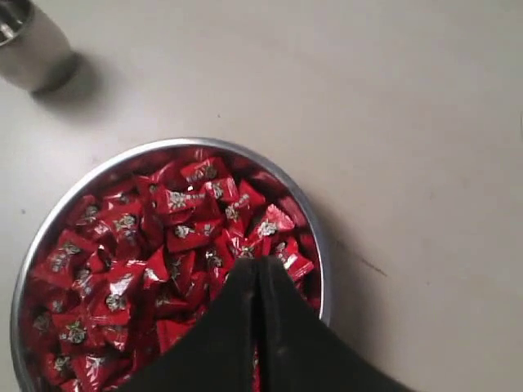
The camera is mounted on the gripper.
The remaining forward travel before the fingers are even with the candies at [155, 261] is 14 cm.
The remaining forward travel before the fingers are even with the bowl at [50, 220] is 19 cm.
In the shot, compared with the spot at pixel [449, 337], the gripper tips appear higher.
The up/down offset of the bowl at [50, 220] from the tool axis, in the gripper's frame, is 7 cm down.
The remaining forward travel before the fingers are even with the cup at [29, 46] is 29 cm.
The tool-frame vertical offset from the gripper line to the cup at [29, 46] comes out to 6 cm up.
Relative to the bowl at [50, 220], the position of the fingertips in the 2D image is lower.
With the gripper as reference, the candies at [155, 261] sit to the left.
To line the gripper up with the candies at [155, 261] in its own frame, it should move 7 cm left and 8 cm down.
